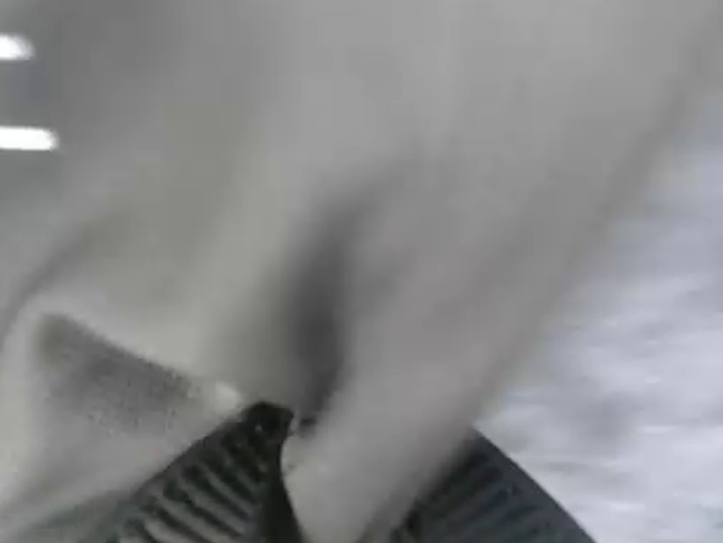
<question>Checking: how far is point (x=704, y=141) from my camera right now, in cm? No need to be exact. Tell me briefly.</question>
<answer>The camera sees point (x=704, y=141) at a depth of 13 cm.</answer>
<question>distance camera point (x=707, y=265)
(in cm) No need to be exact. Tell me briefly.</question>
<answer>From the viewpoint of this photo, point (x=707, y=265) is 14 cm away.</answer>
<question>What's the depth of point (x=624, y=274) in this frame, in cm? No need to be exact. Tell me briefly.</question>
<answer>The estimated depth of point (x=624, y=274) from the camera is 14 cm.</answer>
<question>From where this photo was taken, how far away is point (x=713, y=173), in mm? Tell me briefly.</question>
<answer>The depth of point (x=713, y=173) is 130 mm.</answer>
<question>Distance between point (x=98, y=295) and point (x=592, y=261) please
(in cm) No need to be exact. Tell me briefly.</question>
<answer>The distance from point (x=98, y=295) to point (x=592, y=261) is 8 cm.</answer>
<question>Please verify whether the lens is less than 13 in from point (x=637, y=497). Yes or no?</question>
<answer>yes</answer>
